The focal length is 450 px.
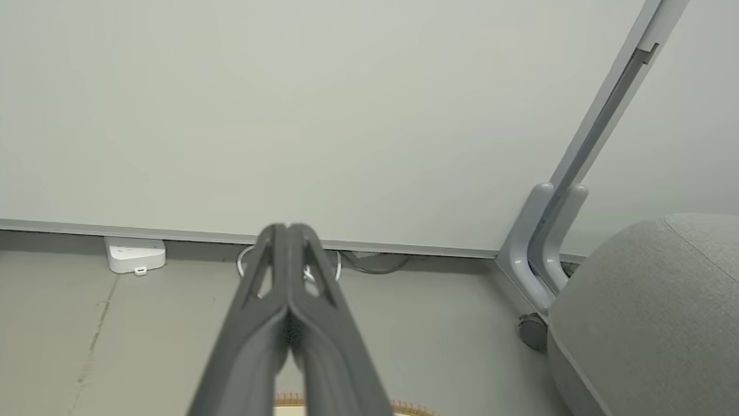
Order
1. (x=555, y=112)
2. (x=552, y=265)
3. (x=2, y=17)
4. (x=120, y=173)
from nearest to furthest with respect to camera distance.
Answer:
(x=2, y=17) → (x=120, y=173) → (x=555, y=112) → (x=552, y=265)

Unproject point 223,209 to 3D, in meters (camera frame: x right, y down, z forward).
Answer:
(-0.243, 0.003, 0.726)

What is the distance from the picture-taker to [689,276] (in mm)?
553

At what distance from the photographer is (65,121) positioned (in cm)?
57.8

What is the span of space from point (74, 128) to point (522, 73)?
0.672 m

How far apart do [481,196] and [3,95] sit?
77.1 cm

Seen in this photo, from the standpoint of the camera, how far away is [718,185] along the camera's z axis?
1.001 meters

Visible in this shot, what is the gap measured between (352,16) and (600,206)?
639mm

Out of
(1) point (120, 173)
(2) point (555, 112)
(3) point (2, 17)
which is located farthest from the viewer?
(2) point (555, 112)

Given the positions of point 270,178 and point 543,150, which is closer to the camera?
point 270,178

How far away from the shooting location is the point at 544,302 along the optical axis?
86.1 centimetres

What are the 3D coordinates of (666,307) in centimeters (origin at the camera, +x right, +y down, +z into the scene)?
(33.3, 11.2, 55.8)

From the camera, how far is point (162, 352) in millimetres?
620

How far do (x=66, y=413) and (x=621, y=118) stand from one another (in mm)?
963

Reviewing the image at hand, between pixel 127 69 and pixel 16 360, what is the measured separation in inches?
16.63

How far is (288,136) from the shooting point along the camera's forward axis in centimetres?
68.4

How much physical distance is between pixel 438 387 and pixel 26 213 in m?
0.702

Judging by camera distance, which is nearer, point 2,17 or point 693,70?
point 2,17

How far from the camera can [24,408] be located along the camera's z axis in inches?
19.39

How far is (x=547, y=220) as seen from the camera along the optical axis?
36.81 inches

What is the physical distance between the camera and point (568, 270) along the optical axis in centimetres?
103.9

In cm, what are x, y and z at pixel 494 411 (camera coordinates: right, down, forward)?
(18.4, 30.6, 70.9)

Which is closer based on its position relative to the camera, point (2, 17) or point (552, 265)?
point (2, 17)
